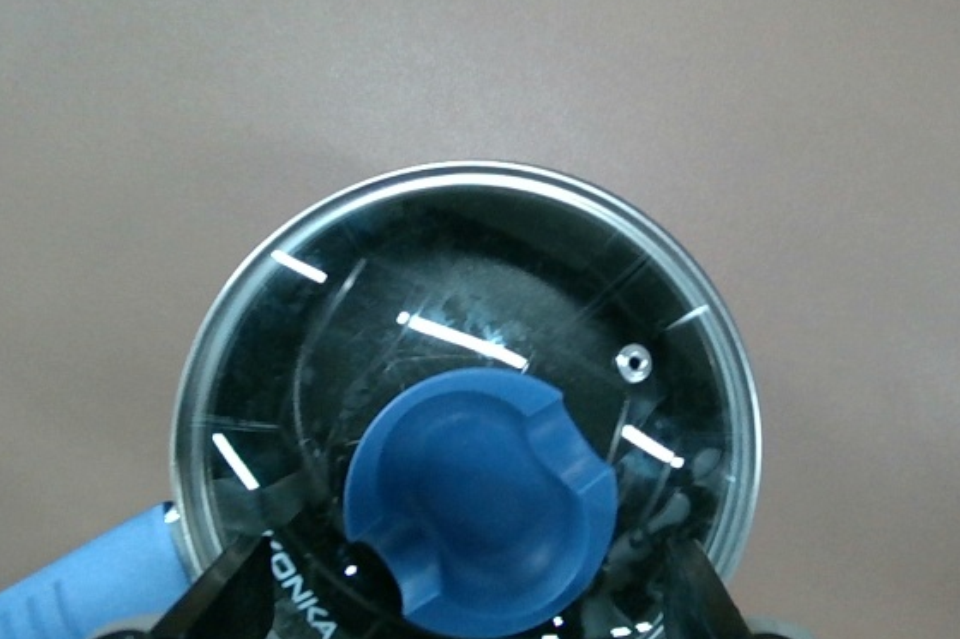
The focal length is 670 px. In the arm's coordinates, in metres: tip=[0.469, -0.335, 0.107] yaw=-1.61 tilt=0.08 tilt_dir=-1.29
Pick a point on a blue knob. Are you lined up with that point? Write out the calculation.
Blue knob: at (482, 497)
Going straight down, the gripper lands at: (471, 551)
Offset right in the image ≈ 0.002 m
Offset up in the image ≈ 0.017 m
Image right, in the arm's axes = (cos(yaw), sin(yaw)) = (cos(-1.61), sin(-1.61)) = (-0.039, -0.999)
Image up, in the arm's axes = (-sin(yaw), cos(yaw)) = (0.999, -0.039)
Move = offset right × image right + offset up × image up = 0.002 × (-0.039, -0.999) + 0.017 × (0.999, -0.039) = (0.017, -0.003) m
New position = tip + move = (0.469, -0.335) + (0.017, -0.003) = (0.486, -0.338) m
Distance to move = √(0.017² + (-0.003)²) = 0.017 m
Lined up (within 0.02 m)? 0.017 < 0.02, so yes
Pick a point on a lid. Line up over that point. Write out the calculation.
Lid: at (470, 388)
Going straight down, the gripper lands at: (471, 551)
Offset right in the image ≈ 0.000 m
Offset up in the image ≈ 0.044 m
Image right, in the arm's axes = (cos(yaw), sin(yaw)) = (cos(-1.61), sin(-1.61)) = (-0.039, -0.999)
Image up, in the arm's axes = (-sin(yaw), cos(yaw)) = (0.999, -0.039)
Move = offset right × image right + offset up × image up = 0.000 × (-0.039, -0.999) + 0.044 × (0.999, -0.039) = (0.044, -0.002) m
New position = tip + move = (0.469, -0.335) + (0.044, -0.002) = (0.513, -0.337) m
Distance to move = √(0.044² + (-0.002)²) = 0.044 m
Lined up already (within 0.02 m)? 0.044 ≥ 0.02, so no
